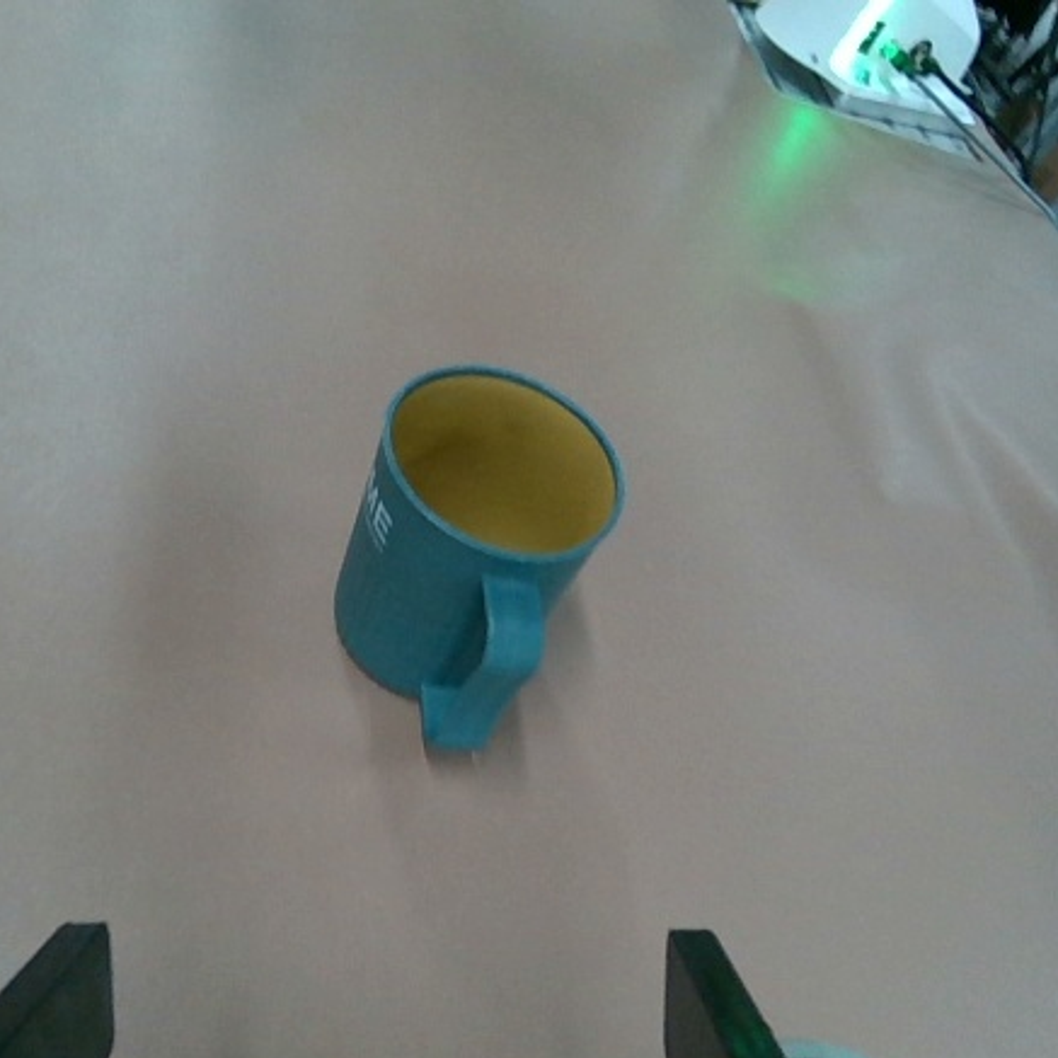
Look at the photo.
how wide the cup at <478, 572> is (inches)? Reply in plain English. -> The breadth of the cup at <478, 572> is about 2.6 inches.
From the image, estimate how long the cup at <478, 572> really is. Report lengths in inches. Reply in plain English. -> The span of the cup at <478, 572> along its longest direction is 4.5 inches.
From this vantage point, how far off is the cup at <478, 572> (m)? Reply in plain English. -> The z-distance from the camera to the cup at <478, 572> is 0.268 metres.
